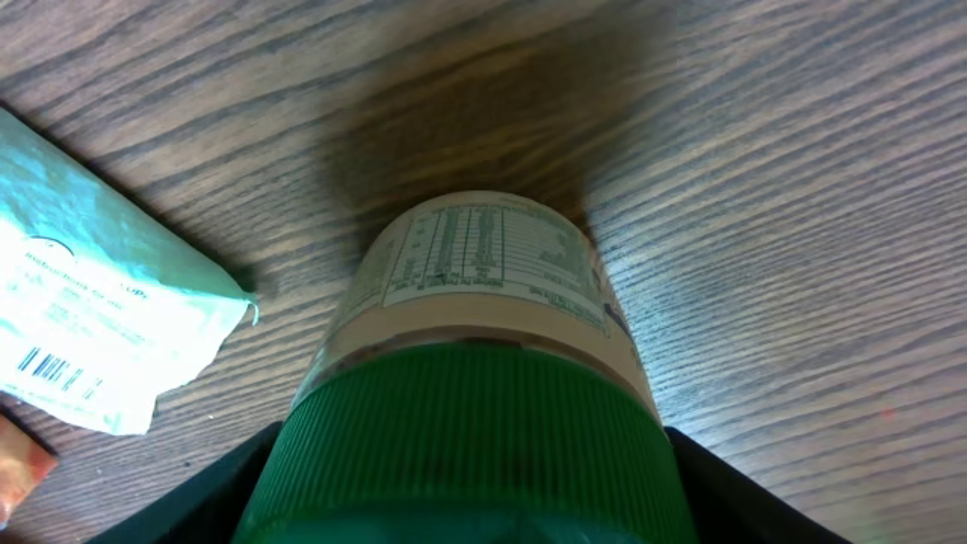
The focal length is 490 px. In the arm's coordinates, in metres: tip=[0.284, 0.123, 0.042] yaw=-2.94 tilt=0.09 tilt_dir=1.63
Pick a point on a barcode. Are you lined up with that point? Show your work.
Barcode: at (41, 364)
Where the gripper would land: (482, 306)
Error right in the picture ≈ -0.117 m
Error up in the picture ≈ -0.010 m
Picture right, in the arm's axes = (cos(yaw), sin(yaw)) = (cos(-2.94), sin(-2.94)) = (-0.980, -0.200)
Picture up, in the arm's axes = (-sin(yaw), cos(yaw)) = (0.200, -0.980)
Move = error right × picture right + error up × picture up = -0.117 × (-0.980, -0.200) + (-0.010) × (0.200, -0.980) = (0.113, 0.033) m
Goal = tip + move = (0.284, 0.123) + (0.113, 0.033) = (0.397, 0.156) m
Distance to move = √(0.113² + 0.033²) = 0.118 m
Lined up (within 0.02 m)? 0.118 ≥ 0.02, so no
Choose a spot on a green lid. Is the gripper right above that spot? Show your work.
Green lid: at (455, 429)
Where the gripper would land: (482, 306)
Error right in the picture ≈ -0.002 m
Error up in the picture ≈ 0.032 m (as if seen from straight overhead; perspective puts the point's pixel below the landing spot)
Picture right, in the arm's axes = (cos(yaw), sin(yaw)) = (cos(-2.94), sin(-2.94)) = (-0.980, -0.200)
Picture up, in the arm's axes = (-sin(yaw), cos(yaw)) = (0.200, -0.980)
Move = error right × picture right + error up × picture up = -0.002 × (-0.980, -0.200) + 0.032 × (0.200, -0.980) = (0.008, -0.031) m
Goal = tip + move = (0.284, 0.123) + (0.008, -0.031) = (0.292, 0.092) m
Distance to move = √(0.008² + (-0.031)²) = 0.032 m
Lined up (within 0.02 m)? 0.032 ≥ 0.02, so no
